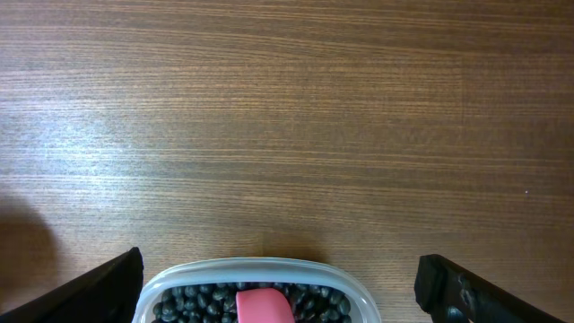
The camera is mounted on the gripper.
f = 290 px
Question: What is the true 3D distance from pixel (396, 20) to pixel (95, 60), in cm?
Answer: 26.4 centimeters

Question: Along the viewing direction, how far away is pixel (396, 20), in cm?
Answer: 24.6 centimeters

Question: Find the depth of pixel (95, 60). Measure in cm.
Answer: 25.3 centimeters

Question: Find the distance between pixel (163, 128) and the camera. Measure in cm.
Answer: 25.1 centimeters

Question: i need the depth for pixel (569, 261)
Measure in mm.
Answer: 241 millimeters

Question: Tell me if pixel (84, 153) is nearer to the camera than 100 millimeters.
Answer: no

